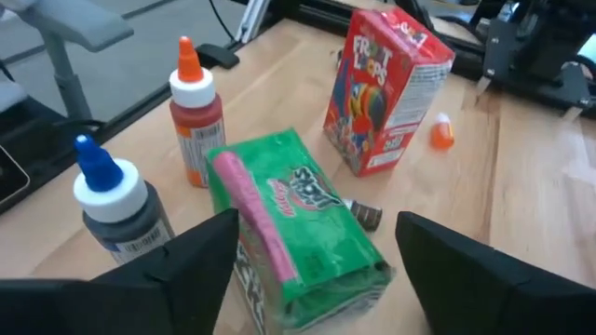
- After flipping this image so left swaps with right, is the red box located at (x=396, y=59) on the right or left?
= left
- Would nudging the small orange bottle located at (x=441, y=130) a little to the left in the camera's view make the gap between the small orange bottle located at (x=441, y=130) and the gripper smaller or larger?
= smaller
